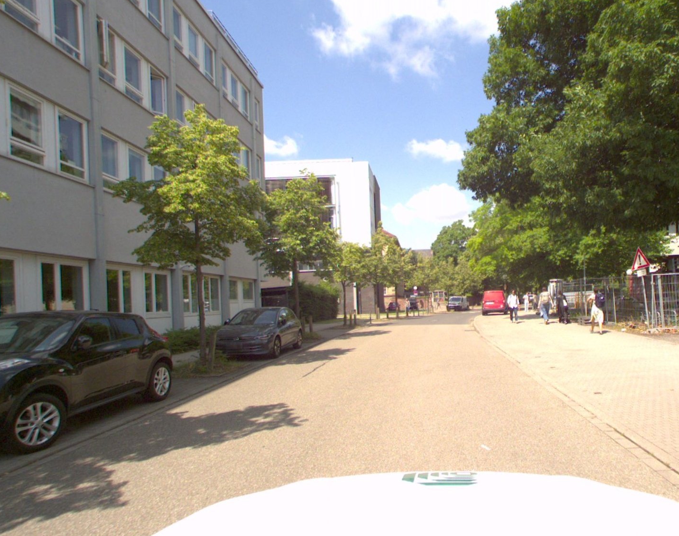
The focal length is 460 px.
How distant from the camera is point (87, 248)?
631 inches

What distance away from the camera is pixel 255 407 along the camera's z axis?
718cm

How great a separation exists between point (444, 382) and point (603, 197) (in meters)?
11.4

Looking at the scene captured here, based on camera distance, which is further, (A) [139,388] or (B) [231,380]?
(B) [231,380]

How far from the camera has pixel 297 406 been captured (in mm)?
6899

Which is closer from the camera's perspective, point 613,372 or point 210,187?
point 613,372

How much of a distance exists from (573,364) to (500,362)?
168 centimetres

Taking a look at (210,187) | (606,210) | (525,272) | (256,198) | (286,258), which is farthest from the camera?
(525,272)

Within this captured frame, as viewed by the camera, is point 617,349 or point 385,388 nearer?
point 385,388

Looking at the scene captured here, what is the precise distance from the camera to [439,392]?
7145 mm

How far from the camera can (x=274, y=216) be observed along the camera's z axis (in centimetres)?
2049

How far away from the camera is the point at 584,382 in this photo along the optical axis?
277 inches

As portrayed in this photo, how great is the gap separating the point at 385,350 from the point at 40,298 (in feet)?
30.9

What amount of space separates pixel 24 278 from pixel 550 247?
33.2 m

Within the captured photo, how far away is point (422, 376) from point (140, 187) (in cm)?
744

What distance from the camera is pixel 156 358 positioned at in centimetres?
869

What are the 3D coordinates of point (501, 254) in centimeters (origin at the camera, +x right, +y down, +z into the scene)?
(1538, -133, 4131)

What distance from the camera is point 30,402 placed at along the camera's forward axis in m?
5.90

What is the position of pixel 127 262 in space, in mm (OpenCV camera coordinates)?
(-6995, -125, 17878)

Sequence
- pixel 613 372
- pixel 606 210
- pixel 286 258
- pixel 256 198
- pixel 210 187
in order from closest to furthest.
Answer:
pixel 613 372, pixel 210 187, pixel 256 198, pixel 606 210, pixel 286 258

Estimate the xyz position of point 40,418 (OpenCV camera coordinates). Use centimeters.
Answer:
(-335, 175, 611)

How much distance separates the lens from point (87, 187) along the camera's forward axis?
16.3 meters

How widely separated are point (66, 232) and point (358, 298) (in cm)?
4050
